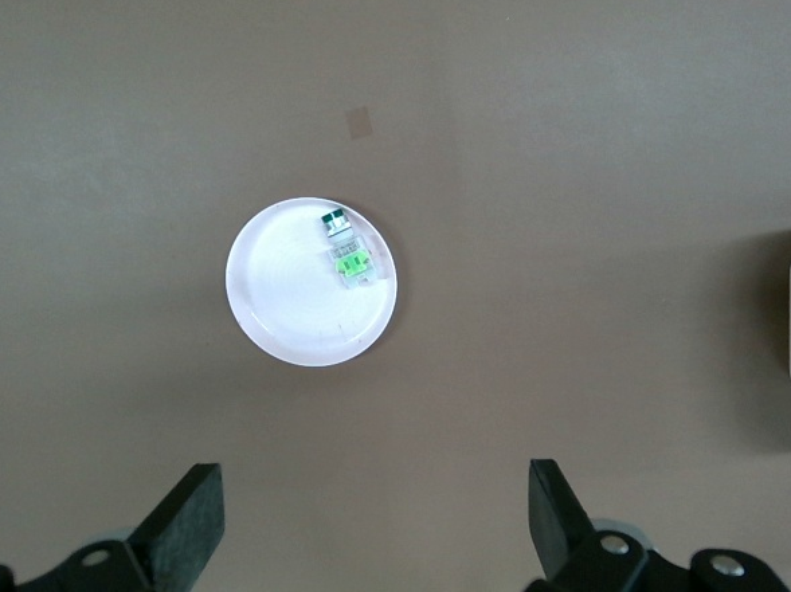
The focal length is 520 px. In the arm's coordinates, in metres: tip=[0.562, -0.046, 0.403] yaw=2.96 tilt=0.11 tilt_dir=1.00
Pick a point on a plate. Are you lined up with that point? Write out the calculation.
Plate: pixel (294, 324)
Where the gripper would land: (418, 261)
Offset right in the image ≈ -0.140 m
Offset up in the image ≈ -0.068 m
Image right, in the arm's axes = (cos(yaw), sin(yaw)) = (cos(2.96), sin(2.96)) = (-0.984, 0.181)
Image up, in the arm's axes = (-sin(yaw), cos(yaw)) = (-0.181, -0.984)
Move = offset right * image right + offset up * image up = -0.140 * (-0.984, 0.181) + (-0.068) * (-0.181, -0.984) = (0.150, 0.042) m
Goal = tip + move = (0.562, -0.046) + (0.150, 0.042) = (0.712, -0.004) m
Length of the move = sqrt(0.150^2 + 0.042^2) = 0.156 m
Lined up (within 0.02 m)? 0.156 >= 0.02, so no
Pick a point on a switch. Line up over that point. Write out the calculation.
Switch: pixel (344, 254)
Where the gripper would land: (418, 261)
Offset right in the image ≈ -0.076 m
Offset up in the image ≈ 0.013 m
Image right, in the arm's axes = (cos(yaw), sin(yaw)) = (cos(2.96), sin(2.96)) = (-0.984, 0.181)
Image up, in the arm's axes = (-sin(yaw), cos(yaw)) = (-0.181, -0.984)
Move = offset right * image right + offset up * image up = -0.076 * (-0.984, 0.181) + 0.013 * (-0.181, -0.984) = (0.072, -0.027) m
Goal = tip + move = (0.562, -0.046) + (0.072, -0.027) = (0.634, -0.073) m
Length of the move = sqrt(0.072^2 + (-0.027)^2) = 0.077 m
Lined up already (within 0.02 m)? 0.077 >= 0.02, so no
